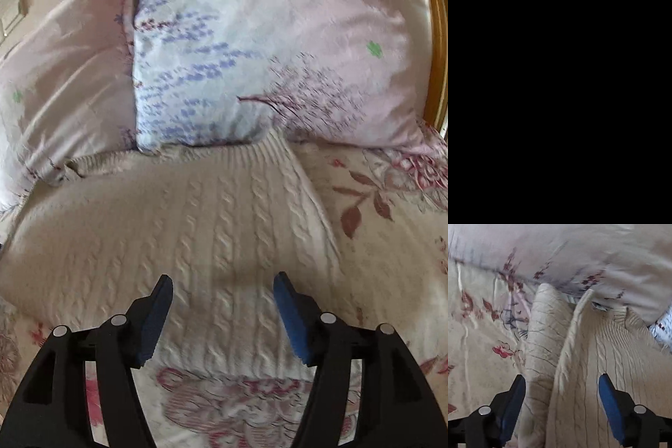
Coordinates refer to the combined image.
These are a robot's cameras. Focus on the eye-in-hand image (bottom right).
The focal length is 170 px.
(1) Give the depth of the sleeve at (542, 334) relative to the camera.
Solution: Roughly 6.3 in.
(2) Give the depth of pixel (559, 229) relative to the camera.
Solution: Roughly 5.4 in.
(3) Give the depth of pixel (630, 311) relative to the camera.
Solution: Roughly 10.5 in.
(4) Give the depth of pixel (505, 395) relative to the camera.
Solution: Roughly 3.5 in.
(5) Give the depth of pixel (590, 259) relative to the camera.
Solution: Roughly 6.7 in.
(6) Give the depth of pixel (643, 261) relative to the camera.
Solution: Roughly 7.0 in.
